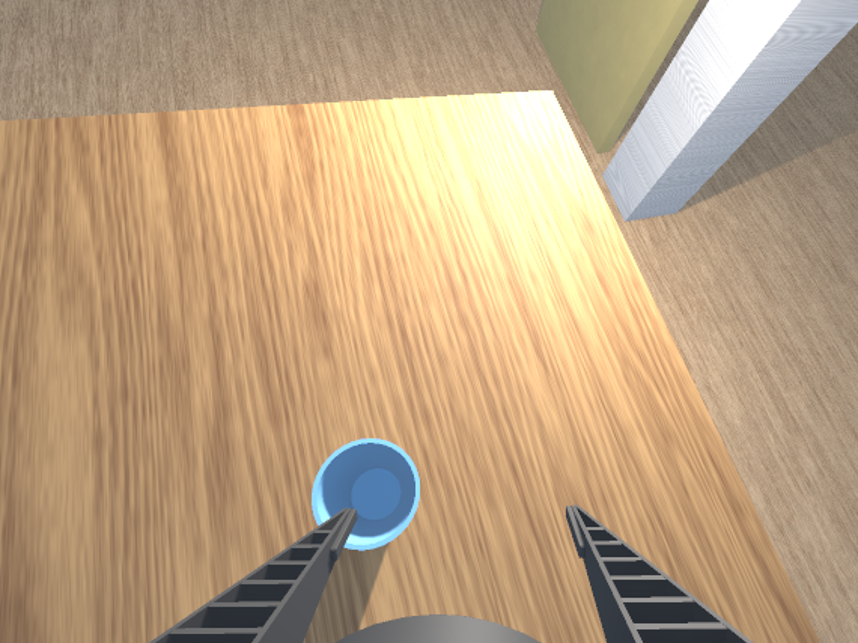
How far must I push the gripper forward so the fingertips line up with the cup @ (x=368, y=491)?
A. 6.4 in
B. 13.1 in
A
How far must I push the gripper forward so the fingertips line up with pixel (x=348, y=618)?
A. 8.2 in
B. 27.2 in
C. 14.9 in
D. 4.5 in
D
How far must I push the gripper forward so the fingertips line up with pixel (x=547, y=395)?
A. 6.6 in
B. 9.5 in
B
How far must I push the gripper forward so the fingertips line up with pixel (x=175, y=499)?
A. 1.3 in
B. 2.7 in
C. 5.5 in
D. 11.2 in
C
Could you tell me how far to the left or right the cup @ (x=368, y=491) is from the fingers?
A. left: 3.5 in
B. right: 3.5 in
A
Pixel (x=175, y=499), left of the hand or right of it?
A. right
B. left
B
